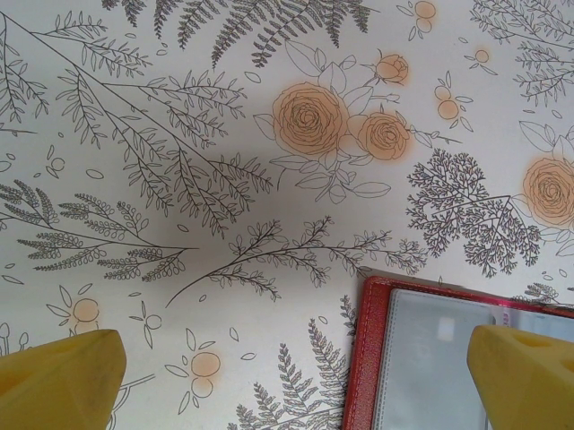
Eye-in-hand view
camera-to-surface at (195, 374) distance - 15.7cm
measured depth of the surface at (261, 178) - 17.3cm
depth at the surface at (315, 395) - 16.4cm
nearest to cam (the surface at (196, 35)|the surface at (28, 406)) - the surface at (28, 406)
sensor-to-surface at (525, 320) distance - 17.5cm
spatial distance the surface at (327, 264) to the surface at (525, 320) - 10.4cm
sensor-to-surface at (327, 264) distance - 17.3cm
